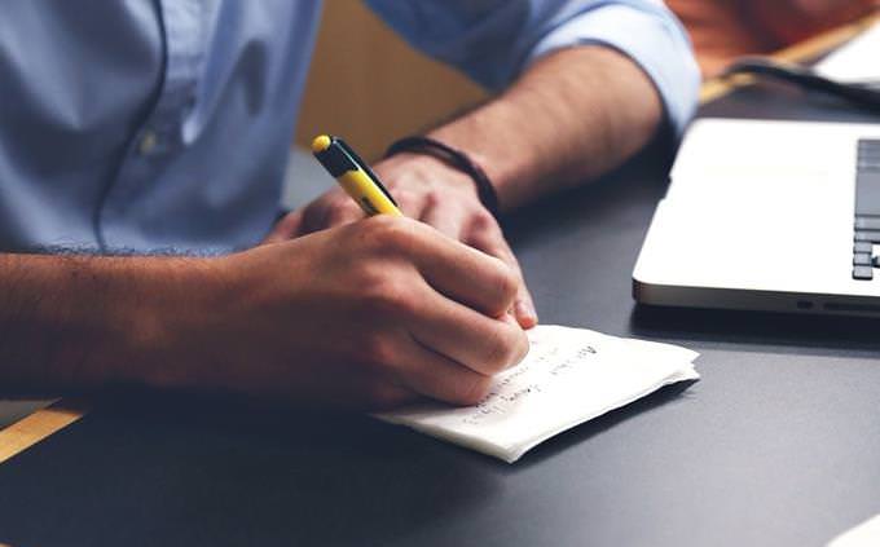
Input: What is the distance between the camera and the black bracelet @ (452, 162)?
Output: 108.0 centimetres
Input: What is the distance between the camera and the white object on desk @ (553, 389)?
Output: 83.4 centimetres
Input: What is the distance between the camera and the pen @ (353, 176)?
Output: 86.1 centimetres
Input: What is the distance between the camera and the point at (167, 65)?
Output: 114.0 centimetres
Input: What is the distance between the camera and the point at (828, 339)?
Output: 89.2 centimetres
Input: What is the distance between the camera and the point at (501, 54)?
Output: 136.3 centimetres
